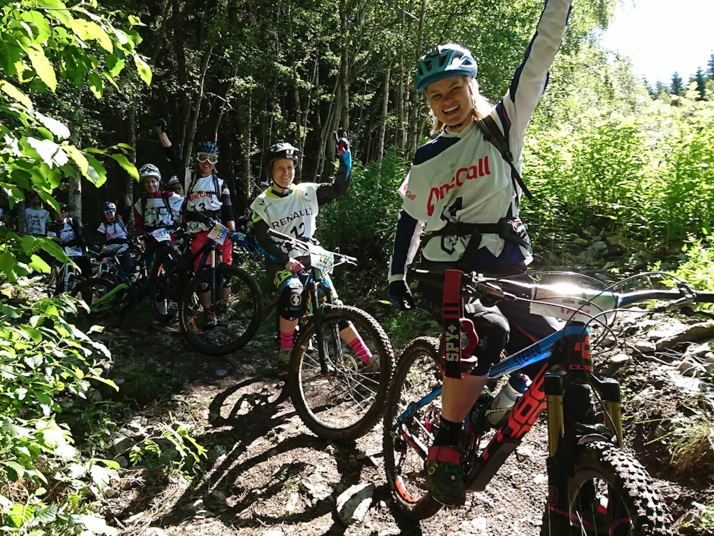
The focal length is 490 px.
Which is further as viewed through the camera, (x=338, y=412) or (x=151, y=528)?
(x=338, y=412)

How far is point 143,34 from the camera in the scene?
17.2 metres

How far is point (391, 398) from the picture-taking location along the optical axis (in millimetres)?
3400

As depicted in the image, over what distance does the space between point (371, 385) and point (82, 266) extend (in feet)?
23.1

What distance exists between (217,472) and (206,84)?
1914cm

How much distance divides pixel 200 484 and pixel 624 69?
35.9 meters

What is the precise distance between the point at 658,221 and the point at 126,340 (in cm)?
681

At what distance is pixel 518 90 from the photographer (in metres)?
2.59

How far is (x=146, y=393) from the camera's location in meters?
4.87

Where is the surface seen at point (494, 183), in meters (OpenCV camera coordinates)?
(0.72, -0.44, 2.60)

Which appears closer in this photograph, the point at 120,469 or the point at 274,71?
the point at 120,469

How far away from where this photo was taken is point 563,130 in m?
7.72

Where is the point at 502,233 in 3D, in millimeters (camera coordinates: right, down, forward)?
(756, -182, 2592)

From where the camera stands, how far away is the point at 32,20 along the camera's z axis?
5.81 feet

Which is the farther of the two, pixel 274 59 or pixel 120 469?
pixel 274 59

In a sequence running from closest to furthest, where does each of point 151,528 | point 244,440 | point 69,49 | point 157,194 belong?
point 69,49
point 151,528
point 244,440
point 157,194

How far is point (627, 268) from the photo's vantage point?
544cm

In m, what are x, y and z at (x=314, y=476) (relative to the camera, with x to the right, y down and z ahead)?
(-0.32, 1.53, 3.63)

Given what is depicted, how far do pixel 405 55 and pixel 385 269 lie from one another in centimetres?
972

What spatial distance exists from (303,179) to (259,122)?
6990 millimetres

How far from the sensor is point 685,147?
570 cm

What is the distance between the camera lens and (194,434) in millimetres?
4257

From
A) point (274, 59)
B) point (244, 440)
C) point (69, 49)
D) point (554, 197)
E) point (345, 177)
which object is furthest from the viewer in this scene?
point (274, 59)
